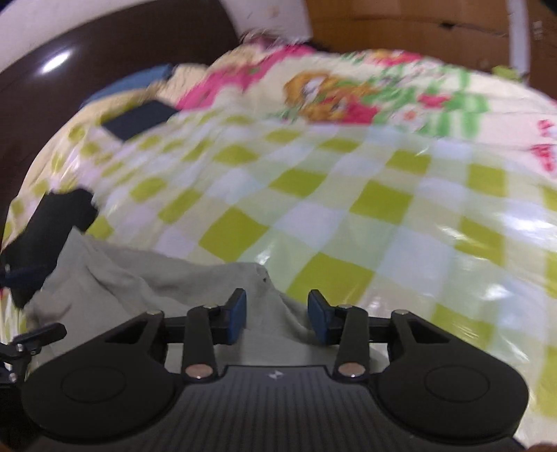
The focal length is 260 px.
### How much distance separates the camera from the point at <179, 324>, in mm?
84 millimeters

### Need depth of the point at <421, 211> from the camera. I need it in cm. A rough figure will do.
22 centimeters

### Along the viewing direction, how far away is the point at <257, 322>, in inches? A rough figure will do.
6 inches

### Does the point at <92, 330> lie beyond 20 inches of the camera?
no

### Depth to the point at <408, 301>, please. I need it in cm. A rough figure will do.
17 centimeters

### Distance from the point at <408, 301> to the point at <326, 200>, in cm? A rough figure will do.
14 centimeters

